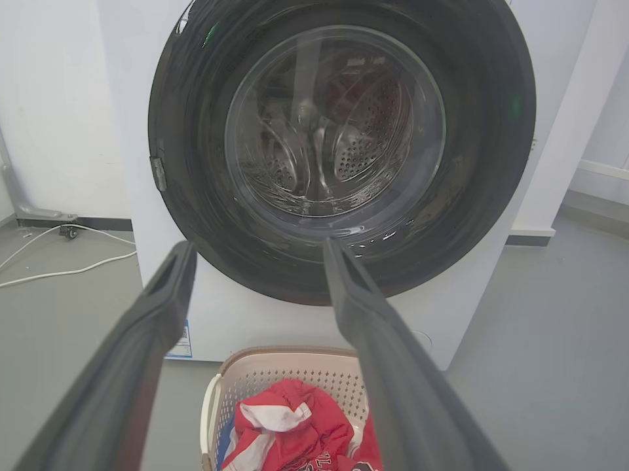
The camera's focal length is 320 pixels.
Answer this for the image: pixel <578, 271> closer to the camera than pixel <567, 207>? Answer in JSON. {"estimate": true}
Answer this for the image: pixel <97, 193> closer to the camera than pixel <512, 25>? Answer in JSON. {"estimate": false}
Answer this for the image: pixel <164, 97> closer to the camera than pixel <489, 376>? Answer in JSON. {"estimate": true}
